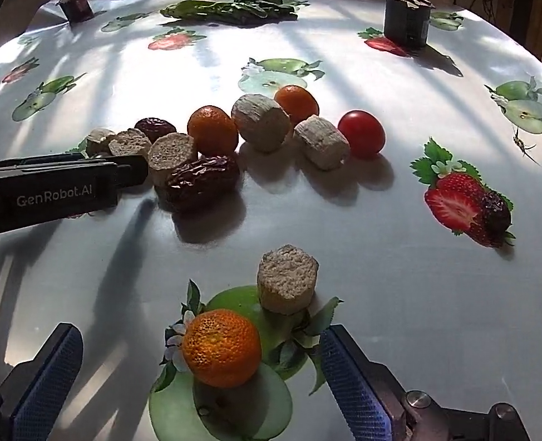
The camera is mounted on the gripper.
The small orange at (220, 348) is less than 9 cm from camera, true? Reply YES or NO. NO
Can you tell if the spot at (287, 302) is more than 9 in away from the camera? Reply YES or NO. NO
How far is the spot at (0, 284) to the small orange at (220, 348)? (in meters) 0.153 m
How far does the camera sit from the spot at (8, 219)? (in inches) 3.6 in
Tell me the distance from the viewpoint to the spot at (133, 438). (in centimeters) 11.5 cm
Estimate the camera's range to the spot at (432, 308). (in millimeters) 155 mm
